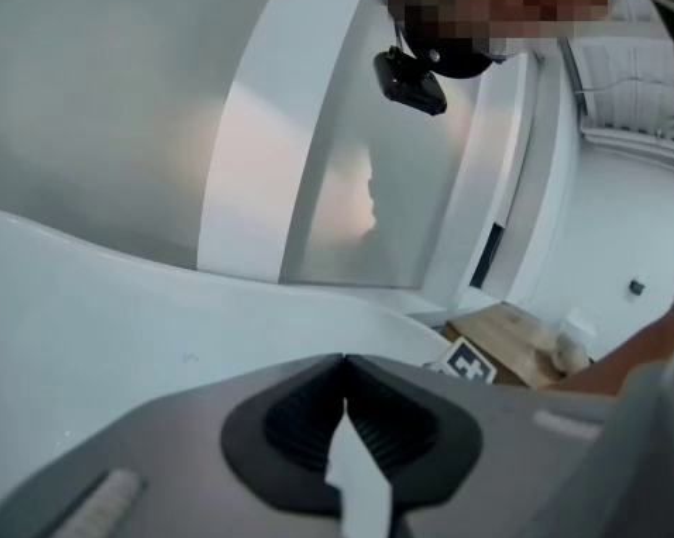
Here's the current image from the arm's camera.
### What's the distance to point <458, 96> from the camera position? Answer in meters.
0.742m

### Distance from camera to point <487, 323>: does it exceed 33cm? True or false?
true

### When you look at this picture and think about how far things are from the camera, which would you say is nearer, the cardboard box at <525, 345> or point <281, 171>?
point <281, 171>

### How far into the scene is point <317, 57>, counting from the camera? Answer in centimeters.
34.9cm

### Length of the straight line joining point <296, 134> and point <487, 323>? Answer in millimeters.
814mm

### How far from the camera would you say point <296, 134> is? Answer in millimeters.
415mm

